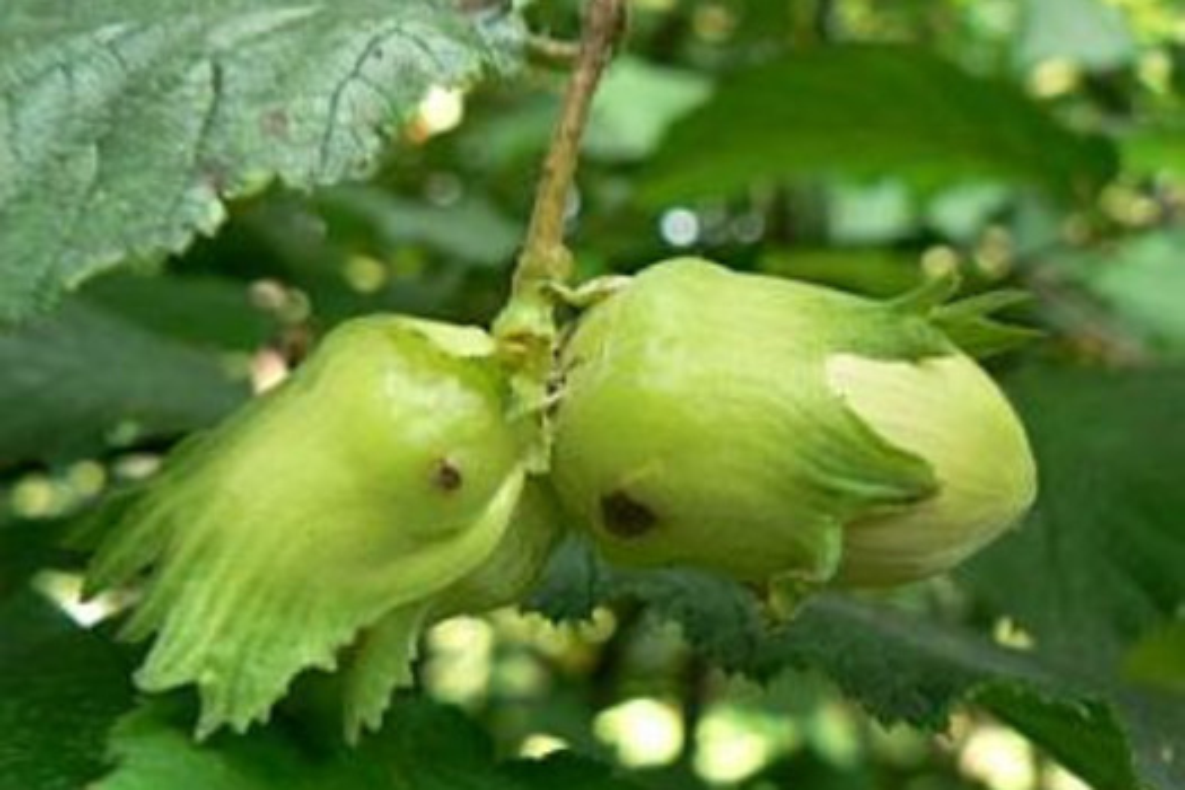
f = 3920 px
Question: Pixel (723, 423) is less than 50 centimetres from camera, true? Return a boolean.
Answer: True

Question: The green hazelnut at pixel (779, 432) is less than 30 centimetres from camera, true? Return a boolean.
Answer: True

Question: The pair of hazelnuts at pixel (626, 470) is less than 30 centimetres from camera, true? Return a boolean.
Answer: True

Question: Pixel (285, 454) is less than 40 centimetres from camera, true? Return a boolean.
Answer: True

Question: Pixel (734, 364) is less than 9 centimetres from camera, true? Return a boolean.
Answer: False

